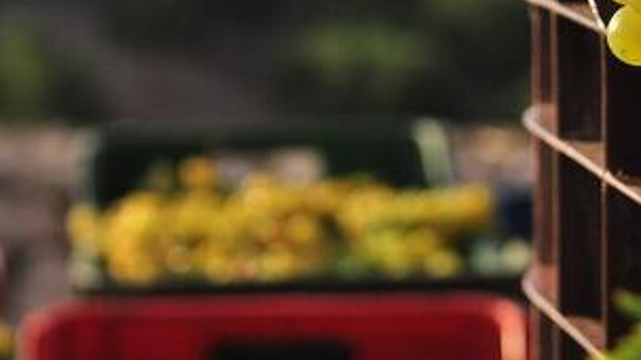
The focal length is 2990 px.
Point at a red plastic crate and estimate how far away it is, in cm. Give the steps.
Pixel: (286, 320)
Endpoints: (20, 333), (523, 337)
Apparent size = sqrt((523 - 20)**2 + (337 - 333)**2) = 503 px
Actual size ~ 31.4 cm
Distance = focal length * actual size / apparent size = 2990 * 31.4 / 503 = 186.7 cm
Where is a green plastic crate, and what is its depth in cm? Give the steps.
Pixel: (320, 140)
Endpoints: (83, 157), (447, 145)
Apparent size = sqrt((447 - 83)**2 + (157 - 145)**2) = 364 px
Actual size ~ 33.0 cm
Distance = focal length * actual size / apparent size = 2990 * 33.0 / 364 = 271.1 cm
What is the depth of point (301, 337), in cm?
185.8
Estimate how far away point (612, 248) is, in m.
1.251
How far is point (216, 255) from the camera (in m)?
2.385
